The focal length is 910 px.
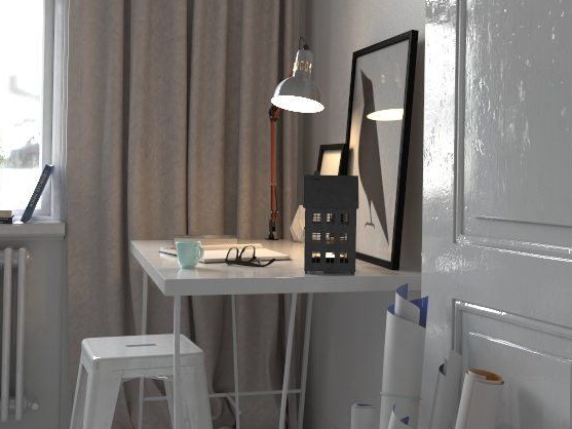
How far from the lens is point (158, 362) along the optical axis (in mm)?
2460

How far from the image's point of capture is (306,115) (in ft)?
11.5

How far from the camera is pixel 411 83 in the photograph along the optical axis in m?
2.29

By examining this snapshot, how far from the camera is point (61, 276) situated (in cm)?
336

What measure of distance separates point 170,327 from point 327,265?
1.24 m

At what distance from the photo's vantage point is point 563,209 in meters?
1.53

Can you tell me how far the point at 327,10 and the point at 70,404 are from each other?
1695 millimetres

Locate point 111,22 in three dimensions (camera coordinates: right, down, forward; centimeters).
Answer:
(-62, -68, 322)

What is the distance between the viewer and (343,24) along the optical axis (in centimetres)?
304

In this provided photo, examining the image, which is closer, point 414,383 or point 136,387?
point 414,383

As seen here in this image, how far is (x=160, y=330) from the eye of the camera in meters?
3.30

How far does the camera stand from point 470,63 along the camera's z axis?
5.86 ft

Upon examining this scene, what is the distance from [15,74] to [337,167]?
137 centimetres

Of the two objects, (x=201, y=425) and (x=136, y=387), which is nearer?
(x=201, y=425)

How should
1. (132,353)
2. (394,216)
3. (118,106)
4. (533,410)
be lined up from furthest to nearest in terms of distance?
(118,106), (132,353), (394,216), (533,410)

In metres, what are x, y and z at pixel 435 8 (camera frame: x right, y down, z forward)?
(0.32, -0.43, 1.89)

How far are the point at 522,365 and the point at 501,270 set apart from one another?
0.58 ft

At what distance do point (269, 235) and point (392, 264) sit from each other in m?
0.99

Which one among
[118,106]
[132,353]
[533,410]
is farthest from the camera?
[118,106]

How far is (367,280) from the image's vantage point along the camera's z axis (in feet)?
7.16

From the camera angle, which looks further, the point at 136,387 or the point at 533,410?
the point at 136,387

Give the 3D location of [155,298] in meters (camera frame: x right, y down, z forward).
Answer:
(-0.47, 0.30, 3.31)

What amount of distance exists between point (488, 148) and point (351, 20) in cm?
134
